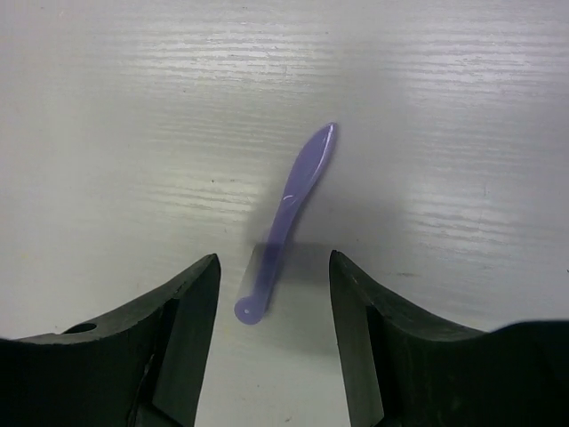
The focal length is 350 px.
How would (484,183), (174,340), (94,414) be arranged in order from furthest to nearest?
(484,183) → (174,340) → (94,414)

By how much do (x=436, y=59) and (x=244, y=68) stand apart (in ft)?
0.241

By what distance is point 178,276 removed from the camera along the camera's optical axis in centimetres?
11.6

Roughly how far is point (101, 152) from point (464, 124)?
160mm

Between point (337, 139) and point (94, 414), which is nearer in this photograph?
point (94, 414)

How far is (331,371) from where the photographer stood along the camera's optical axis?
0.179 m

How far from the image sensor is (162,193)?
168 millimetres

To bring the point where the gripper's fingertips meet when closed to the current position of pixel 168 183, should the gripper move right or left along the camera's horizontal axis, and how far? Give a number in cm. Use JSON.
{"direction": "left", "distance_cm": 5.0}

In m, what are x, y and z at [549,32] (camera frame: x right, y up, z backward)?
(0.089, 0.062, -0.118)

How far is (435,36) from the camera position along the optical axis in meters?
0.125

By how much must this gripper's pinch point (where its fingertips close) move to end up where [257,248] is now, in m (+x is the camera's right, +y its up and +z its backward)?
(-0.008, 0.004, -0.017)

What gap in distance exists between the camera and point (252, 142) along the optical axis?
0.151m

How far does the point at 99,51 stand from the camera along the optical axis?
152 mm

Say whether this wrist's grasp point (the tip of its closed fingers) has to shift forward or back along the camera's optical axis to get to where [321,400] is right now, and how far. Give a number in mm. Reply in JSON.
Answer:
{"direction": "forward", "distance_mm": 37}

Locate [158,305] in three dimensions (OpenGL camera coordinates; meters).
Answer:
(-0.033, -0.023, -0.090)

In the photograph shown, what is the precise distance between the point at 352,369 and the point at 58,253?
17.3 cm

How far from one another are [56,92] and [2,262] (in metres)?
0.113

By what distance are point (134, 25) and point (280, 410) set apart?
20.3cm

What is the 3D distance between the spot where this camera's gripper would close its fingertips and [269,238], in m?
0.016

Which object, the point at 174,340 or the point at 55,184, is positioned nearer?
the point at 174,340

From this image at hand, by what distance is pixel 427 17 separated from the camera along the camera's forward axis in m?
0.123

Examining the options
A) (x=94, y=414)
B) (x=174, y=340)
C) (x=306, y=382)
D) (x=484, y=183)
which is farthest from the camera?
(x=306, y=382)

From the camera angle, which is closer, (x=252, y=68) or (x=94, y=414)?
(x=94, y=414)

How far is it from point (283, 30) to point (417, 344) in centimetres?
12.4

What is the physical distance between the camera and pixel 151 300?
0.310 feet

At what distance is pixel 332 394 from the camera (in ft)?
0.601

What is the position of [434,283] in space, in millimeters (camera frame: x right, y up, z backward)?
(65, -29, -153)
